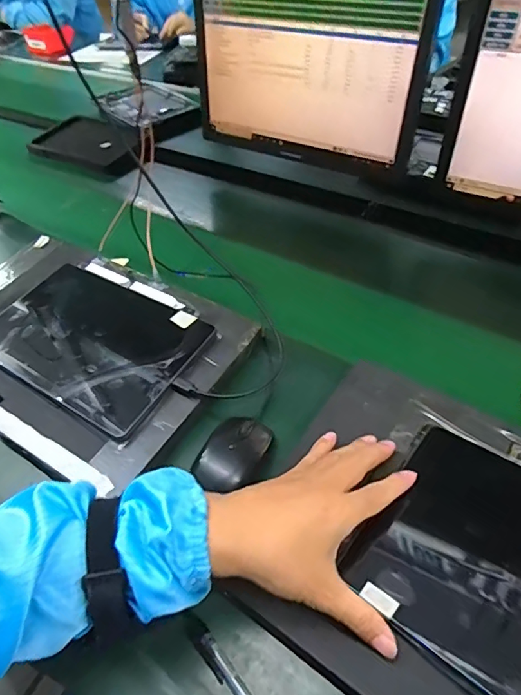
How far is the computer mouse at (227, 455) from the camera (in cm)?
47.0
